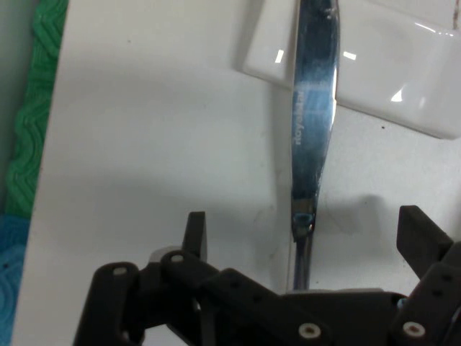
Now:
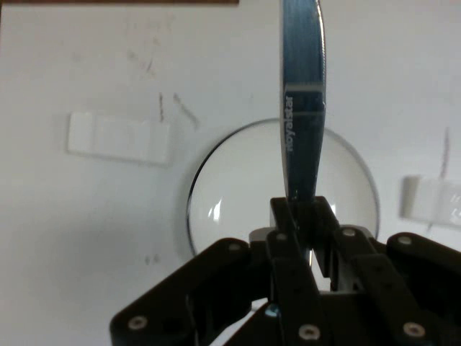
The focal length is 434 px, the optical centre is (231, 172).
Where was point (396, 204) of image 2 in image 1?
out of view
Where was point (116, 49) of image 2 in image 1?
out of view
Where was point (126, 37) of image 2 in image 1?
out of view
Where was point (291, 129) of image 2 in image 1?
moved
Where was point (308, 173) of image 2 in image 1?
moved
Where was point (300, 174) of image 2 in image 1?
moved
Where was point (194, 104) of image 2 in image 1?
out of view
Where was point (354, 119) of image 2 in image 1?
out of view
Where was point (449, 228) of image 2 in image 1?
out of view
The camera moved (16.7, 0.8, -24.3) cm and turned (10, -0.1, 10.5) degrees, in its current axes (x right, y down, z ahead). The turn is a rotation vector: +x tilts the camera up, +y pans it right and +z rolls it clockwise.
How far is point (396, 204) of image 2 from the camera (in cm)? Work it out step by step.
In image 1: out of view, so can't triangulate
Estimated depth ≈ 44.7 cm
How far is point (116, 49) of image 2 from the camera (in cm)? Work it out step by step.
In image 1: out of view, so can't triangulate
Estimated depth ≈ 46.5 cm
